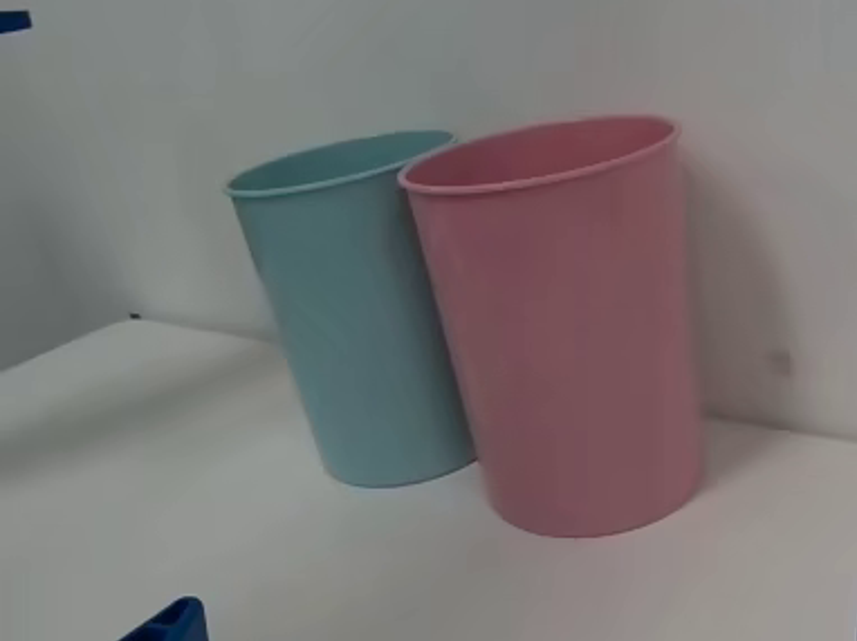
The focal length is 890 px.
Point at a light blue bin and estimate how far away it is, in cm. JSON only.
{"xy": [357, 308], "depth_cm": 57.1}
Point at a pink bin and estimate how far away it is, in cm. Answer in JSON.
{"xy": [577, 326], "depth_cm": 47.3}
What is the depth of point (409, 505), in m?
0.61
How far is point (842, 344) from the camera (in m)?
0.56
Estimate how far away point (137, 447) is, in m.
0.76
